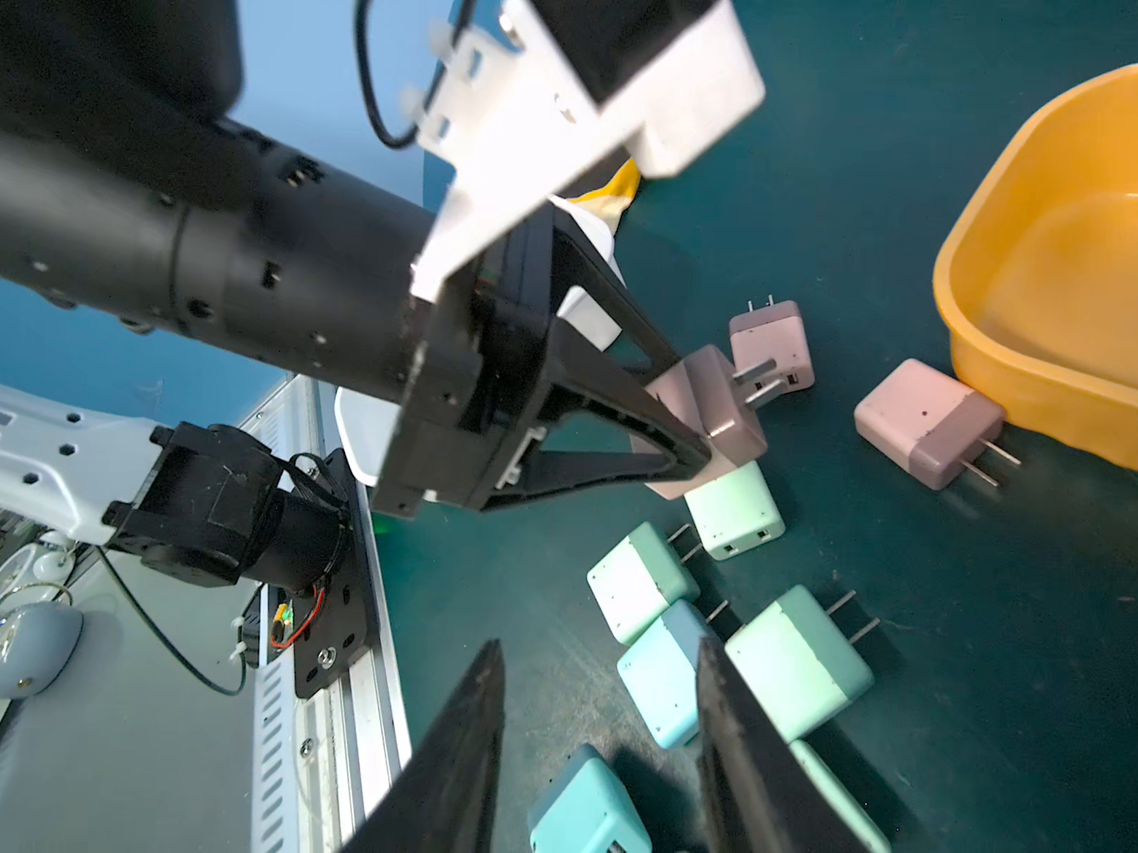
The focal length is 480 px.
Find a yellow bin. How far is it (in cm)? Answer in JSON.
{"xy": [1103, 264], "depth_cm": 24.0}
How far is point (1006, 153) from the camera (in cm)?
22.5
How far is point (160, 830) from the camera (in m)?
0.349
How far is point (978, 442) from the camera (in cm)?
21.3
